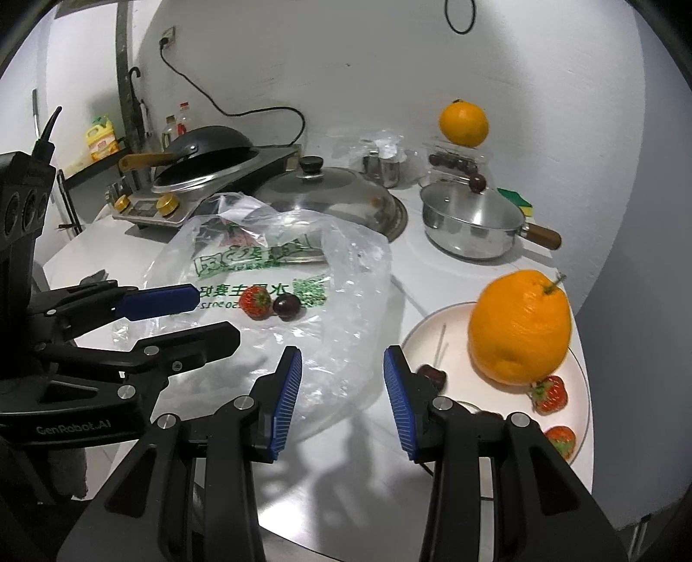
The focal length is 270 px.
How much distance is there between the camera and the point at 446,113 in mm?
387

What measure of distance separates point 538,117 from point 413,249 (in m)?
0.466

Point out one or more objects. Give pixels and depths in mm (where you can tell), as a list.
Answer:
- white plate [450,328]: 236 mm
- black pan [203,160]: 505 mm
- large glass lid [333,197]
- strawberry [254,302]: 264 mm

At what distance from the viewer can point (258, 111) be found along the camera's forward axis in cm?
63.7

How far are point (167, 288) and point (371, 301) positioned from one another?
15.2 cm

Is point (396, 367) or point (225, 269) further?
point (225, 269)

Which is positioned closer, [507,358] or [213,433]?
[213,433]

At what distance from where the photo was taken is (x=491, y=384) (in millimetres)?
195

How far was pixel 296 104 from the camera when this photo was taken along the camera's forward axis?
60.0cm

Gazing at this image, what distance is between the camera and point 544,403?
6.08 inches

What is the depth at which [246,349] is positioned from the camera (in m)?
0.247

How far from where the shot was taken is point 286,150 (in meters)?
0.604

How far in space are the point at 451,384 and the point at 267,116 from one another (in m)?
0.788

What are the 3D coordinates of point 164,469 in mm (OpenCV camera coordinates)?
(-46, 47, 44)

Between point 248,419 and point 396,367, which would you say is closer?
point 248,419

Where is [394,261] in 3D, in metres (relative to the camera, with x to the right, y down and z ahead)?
(0.070, -0.030, 0.354)

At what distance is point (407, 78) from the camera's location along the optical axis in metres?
0.465

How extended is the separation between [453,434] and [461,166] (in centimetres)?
50.4
